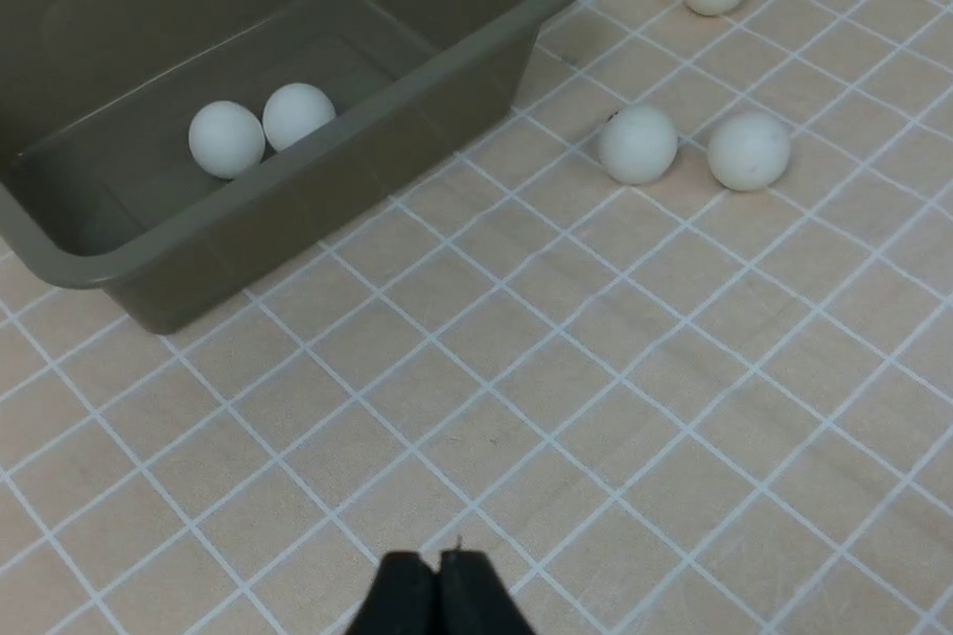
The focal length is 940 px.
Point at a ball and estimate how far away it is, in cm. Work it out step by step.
Location: (635, 142)
Edges: (611, 118), (665, 171)
Size in pixels = √((665 − 611)² + (171 − 118)²) = 76 px
Physical size ≈ 3.9 cm
Depth = focal length × physical size / size in pixels = 940 × 3.9 / 76 = 48.2 cm
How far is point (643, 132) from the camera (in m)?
0.477
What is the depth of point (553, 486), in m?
0.412
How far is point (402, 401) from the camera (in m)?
0.439
